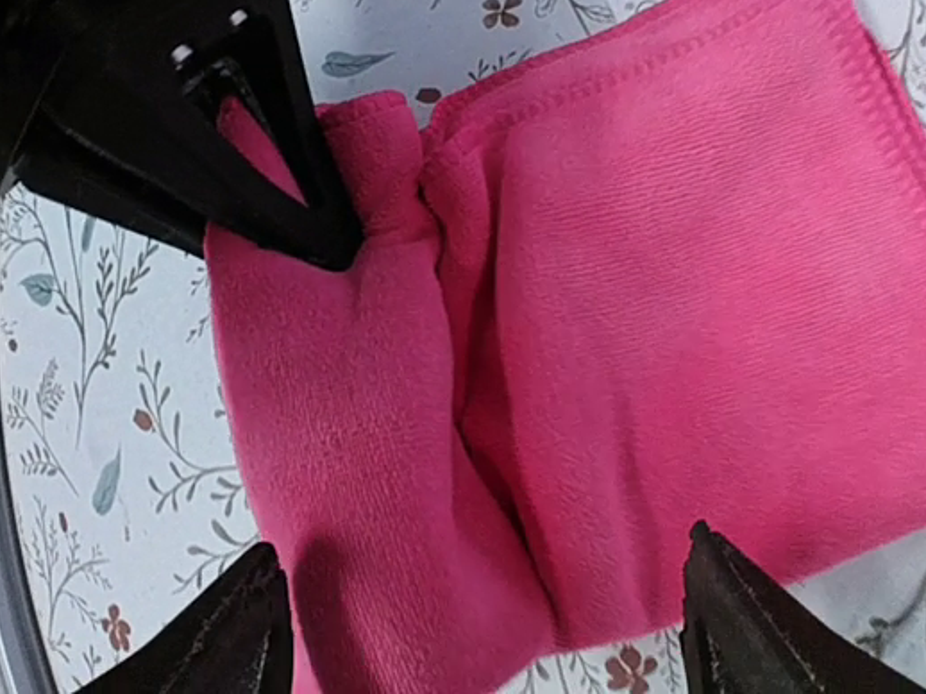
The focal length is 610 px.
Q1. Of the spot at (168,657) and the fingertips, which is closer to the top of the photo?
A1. The fingertips are nearer the top of the photo than the spot at (168,657).

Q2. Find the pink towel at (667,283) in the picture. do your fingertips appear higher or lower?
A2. The fingertips are lower in the picture.

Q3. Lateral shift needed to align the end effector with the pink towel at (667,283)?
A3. About 4.3 cm right, I think.

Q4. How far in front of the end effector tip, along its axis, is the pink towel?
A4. Roughly 6.0 cm ahead of the tips.

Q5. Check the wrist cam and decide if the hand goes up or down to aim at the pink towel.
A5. Up, toward the pink towel.

